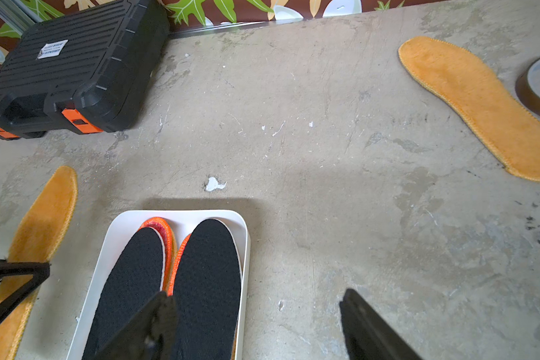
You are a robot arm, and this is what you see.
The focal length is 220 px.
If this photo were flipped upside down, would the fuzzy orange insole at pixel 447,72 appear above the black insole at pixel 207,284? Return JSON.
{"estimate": "no"}
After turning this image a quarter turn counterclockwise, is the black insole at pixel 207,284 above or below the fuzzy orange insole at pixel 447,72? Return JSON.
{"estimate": "below"}
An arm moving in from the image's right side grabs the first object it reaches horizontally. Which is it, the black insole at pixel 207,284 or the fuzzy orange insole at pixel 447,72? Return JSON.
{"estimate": "the fuzzy orange insole"}
